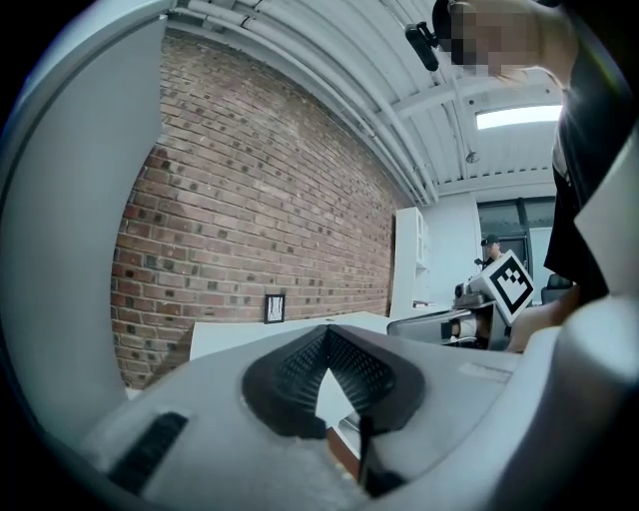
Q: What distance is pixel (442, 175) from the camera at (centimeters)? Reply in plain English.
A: Along the camera's viewing axis, pixel (442, 175) is 216.9 cm out.
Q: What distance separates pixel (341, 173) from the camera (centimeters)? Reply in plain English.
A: Measured from the camera, pixel (341, 173) is 118.9 cm away.
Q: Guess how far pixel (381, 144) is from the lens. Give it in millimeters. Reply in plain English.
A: Pixel (381, 144) appears at a camera distance of 1449 mm.
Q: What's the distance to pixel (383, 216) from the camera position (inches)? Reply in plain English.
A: The camera sees pixel (383, 216) at a depth of 66.1 in.
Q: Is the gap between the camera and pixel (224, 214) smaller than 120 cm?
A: Yes
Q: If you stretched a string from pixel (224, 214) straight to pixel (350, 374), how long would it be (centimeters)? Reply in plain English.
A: The estimated distance from pixel (350, 374) to pixel (224, 214) is 76.6 cm.
